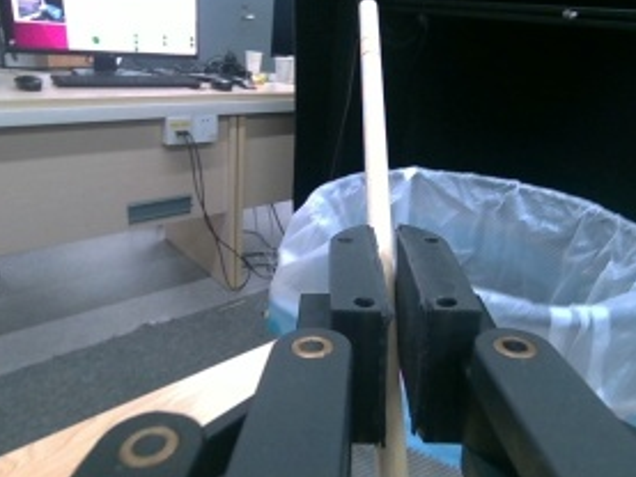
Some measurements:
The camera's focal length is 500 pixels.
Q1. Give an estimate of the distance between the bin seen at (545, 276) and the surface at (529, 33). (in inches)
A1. 39.3 in.

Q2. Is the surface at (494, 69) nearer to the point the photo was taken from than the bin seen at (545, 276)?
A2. No.

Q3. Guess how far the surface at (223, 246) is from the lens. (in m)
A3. 1.862 m.

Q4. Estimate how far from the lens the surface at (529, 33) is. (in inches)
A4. 46.7 in.

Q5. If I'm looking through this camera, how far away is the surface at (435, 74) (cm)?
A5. 143.6 cm.

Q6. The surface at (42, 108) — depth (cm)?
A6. 128.1 cm.

